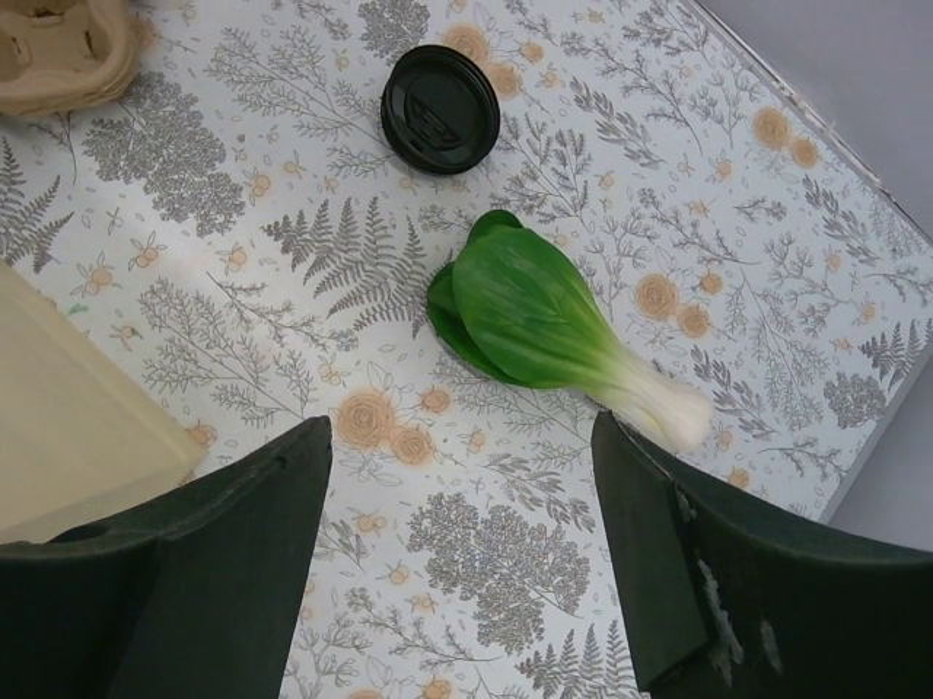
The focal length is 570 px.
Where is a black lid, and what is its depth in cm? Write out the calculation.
Location: (442, 117)
Edge pixels: (422, 169), (460, 54)
Apparent size = √((460 - 422)² + (169 - 54)²) = 121 px
True size ≈ 9.5 cm
Depth = focal length × true size / apparent size = 570 × 9.5 / 121 = 44.8 cm
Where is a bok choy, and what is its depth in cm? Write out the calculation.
Location: (513, 306)
Edge pixels: (454, 261), (697, 445)
Apparent size = √((697 - 454)² + (445 - 261)²) = 305 px
True size ≈ 22.8 cm
Depth = focal length × true size / apparent size = 570 × 22.8 / 305 = 42.6 cm
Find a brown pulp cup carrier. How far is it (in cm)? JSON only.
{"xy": [69, 51], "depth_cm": 39.0}
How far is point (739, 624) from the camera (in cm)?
7.0
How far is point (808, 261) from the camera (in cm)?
52.5
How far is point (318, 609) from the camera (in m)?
0.42
